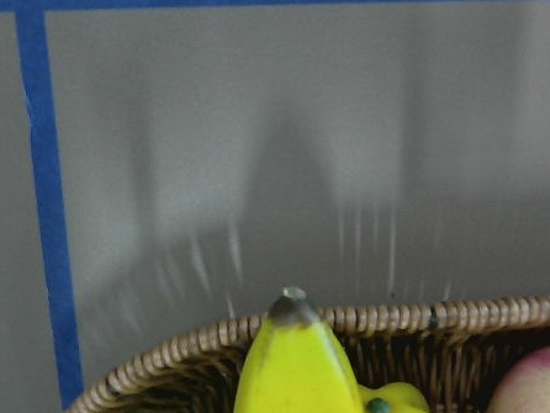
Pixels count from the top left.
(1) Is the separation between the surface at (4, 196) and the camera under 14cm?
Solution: No.
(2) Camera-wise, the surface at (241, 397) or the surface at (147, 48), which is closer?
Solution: The surface at (241, 397).
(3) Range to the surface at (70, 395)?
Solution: 22.8cm.
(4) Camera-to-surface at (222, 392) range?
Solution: 22.1cm.
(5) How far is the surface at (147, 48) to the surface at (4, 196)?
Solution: 7.5cm.
